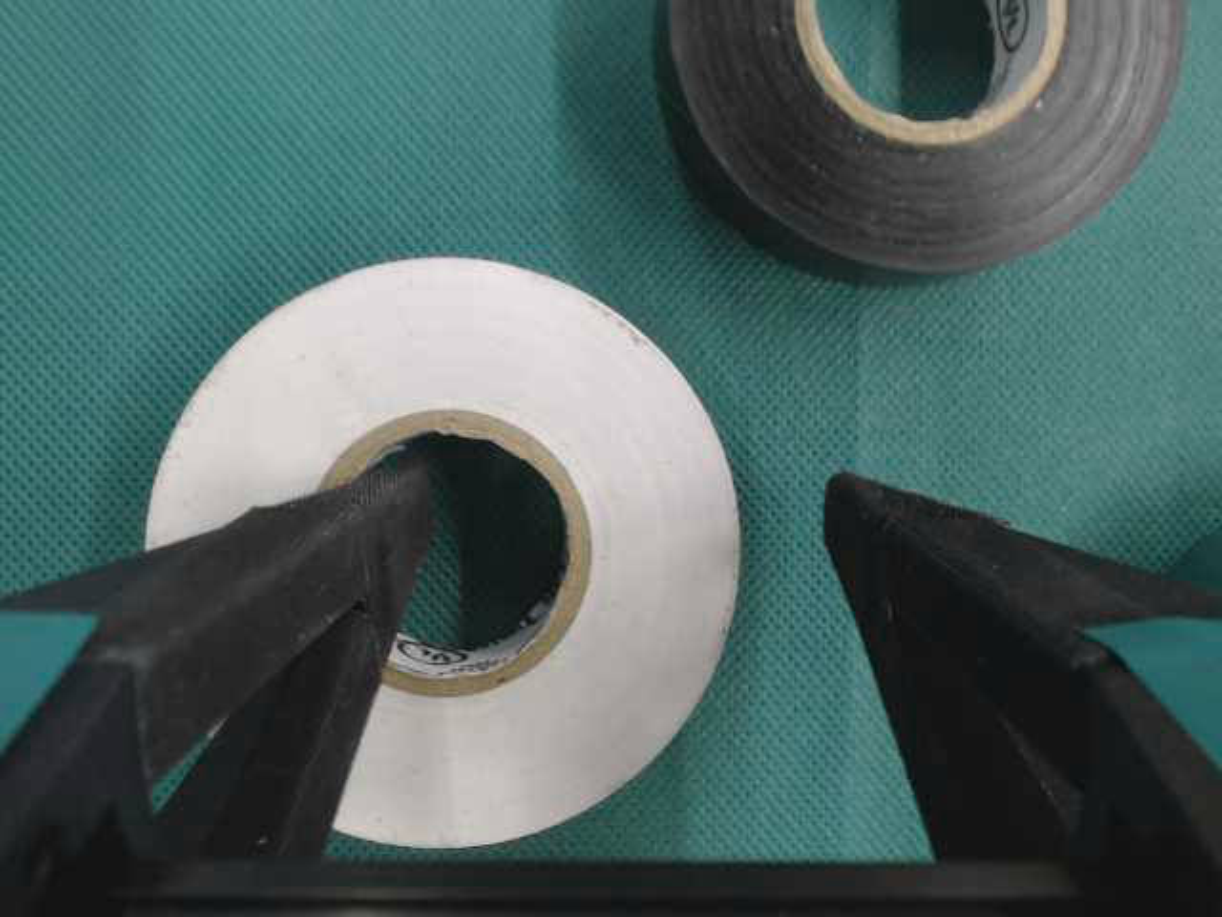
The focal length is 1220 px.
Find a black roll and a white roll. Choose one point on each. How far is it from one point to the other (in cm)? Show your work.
Black roll: pixel (821, 172), depth ≈ 15.7 cm
White roll: pixel (489, 749), depth ≈ 15.4 cm
Difference in the image plane ≈ 8.5 cm
Depth difference = 15.7 - 15.4 = 0.3 cm
Distance = sqrt(difference in the image plane^2 + depth difference^2) = sqrt(8.5^2 + 0.3^2) = 8.5 cm
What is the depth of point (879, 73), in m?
0.18
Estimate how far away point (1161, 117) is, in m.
0.16
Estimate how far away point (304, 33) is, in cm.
16.9
